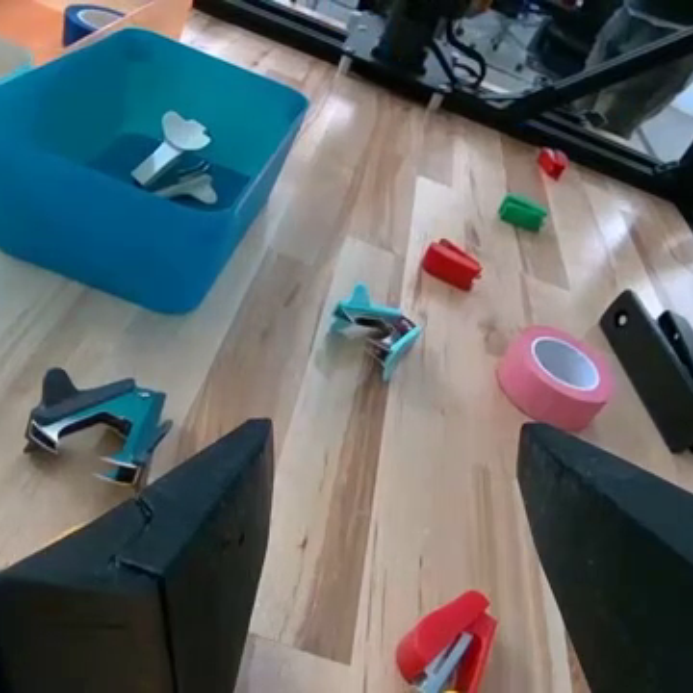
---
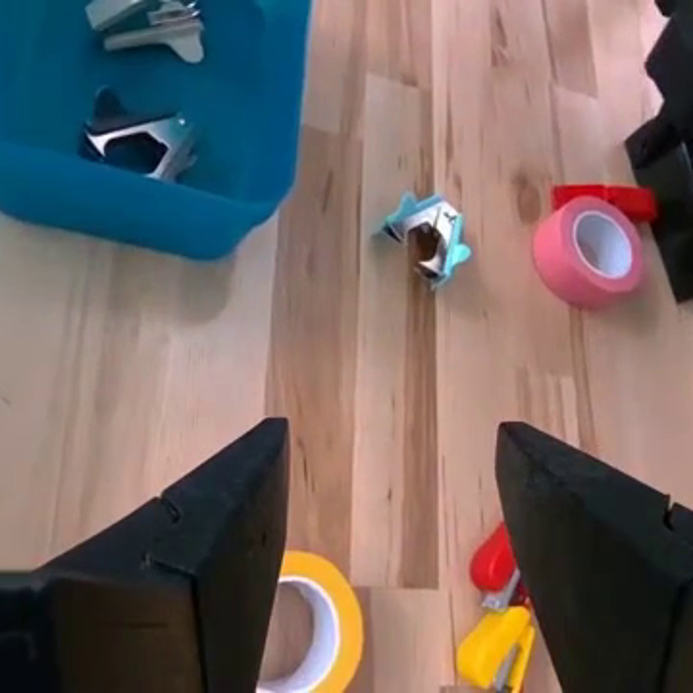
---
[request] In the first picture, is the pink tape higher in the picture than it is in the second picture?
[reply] no
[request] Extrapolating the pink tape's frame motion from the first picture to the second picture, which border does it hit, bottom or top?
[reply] top
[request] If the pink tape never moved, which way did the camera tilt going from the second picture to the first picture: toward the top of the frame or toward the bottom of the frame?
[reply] toward the top of the frame
